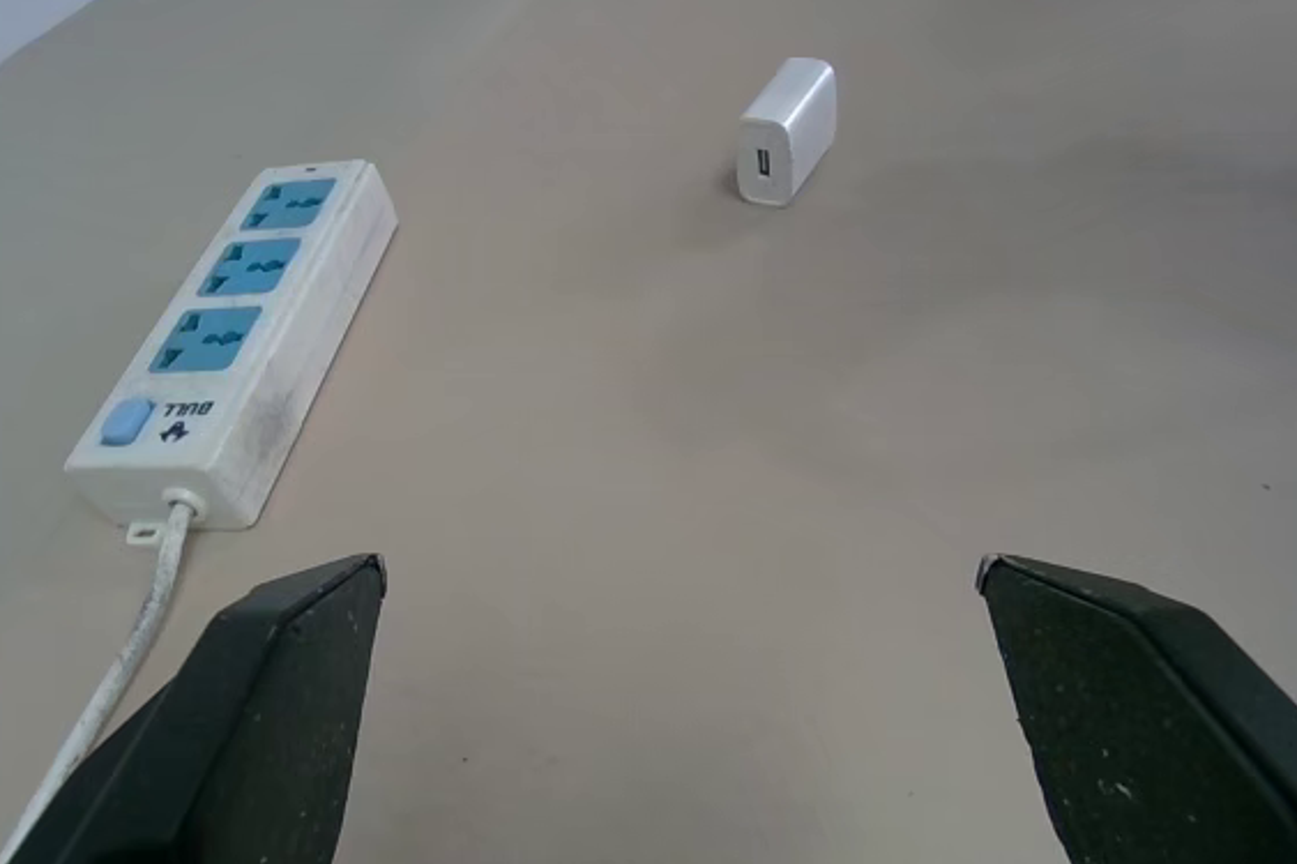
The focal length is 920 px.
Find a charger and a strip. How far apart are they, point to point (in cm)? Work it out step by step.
Charger: pixel (786, 132), depth ≈ 32.6 cm
Strip: pixel (240, 339), depth ≈ 30.3 cm
Difference in the image plane ≈ 20.3 cm
Depth difference = 32.6 - 30.3 = 2.3 cm
Distance = √(difference in the image plane² + depth difference²) = √(20.3² + 2.3²) = 20.4 cm
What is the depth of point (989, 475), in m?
0.257
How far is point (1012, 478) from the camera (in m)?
0.255
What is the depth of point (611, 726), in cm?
22.9
